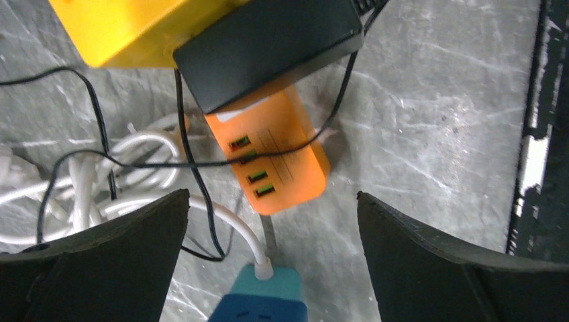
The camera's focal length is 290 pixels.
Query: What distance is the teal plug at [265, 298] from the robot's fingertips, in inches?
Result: 3.3
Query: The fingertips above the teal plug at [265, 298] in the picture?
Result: yes
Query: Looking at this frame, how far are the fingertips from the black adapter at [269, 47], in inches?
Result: 2.9
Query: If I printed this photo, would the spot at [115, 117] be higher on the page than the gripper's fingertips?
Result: yes
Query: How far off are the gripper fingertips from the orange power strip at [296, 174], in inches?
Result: 0.9
